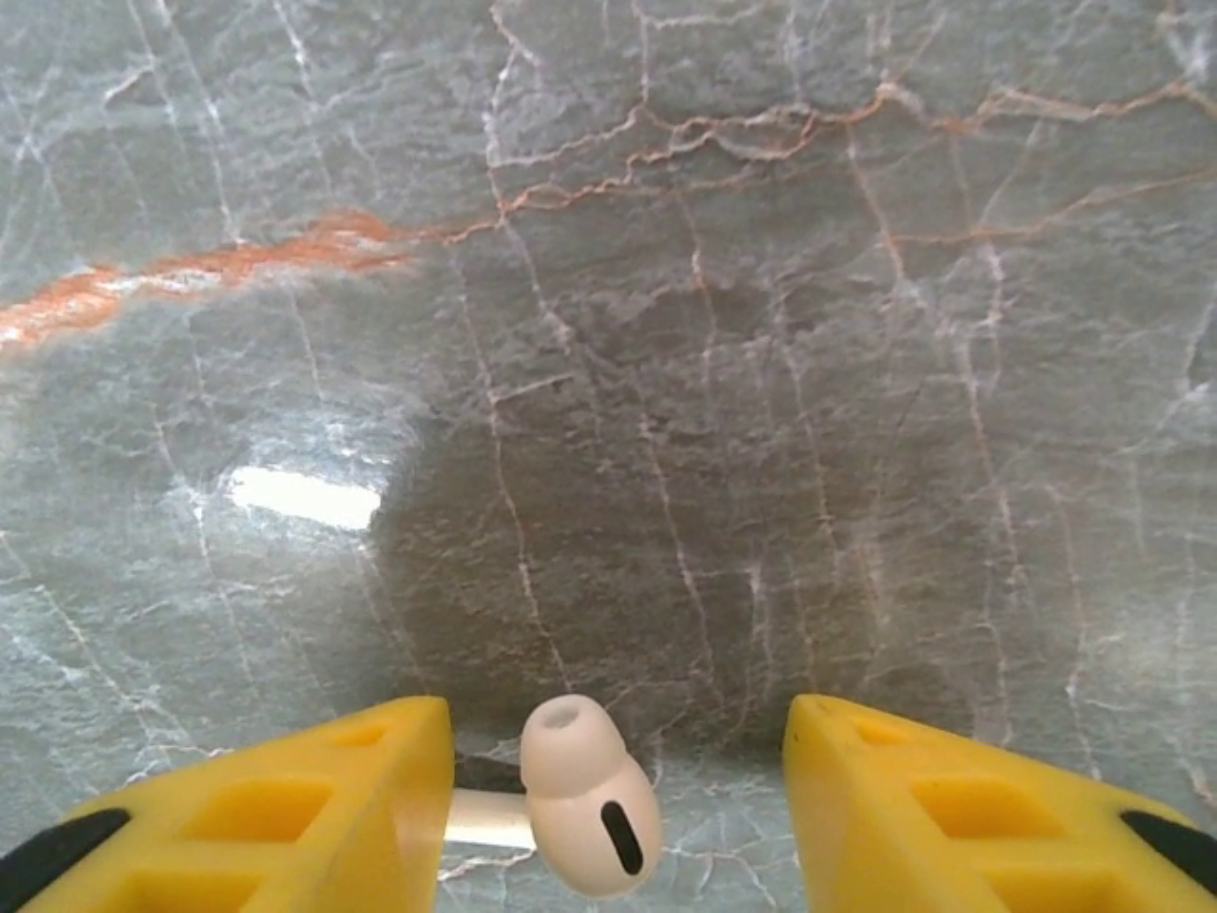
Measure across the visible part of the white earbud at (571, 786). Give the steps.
Actual size ≈ 1.9 cm
Edge pixels: (543, 857), (603, 707)
Apparent size = √((603 - 543)² + (857 - 707)²) = 162 px
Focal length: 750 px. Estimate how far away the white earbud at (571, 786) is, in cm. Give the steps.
Depth = focal length × actual size / apparent size = 750 × 1.9 / 162 = 8.8 cm
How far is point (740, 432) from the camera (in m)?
0.080
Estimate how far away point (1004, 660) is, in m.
0.086
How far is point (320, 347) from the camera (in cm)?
8.1
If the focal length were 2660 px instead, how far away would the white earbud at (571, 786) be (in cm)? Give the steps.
Depth = focal length × actual size / apparent size = 2660 × 1.9 / 162 = 31.2 cm
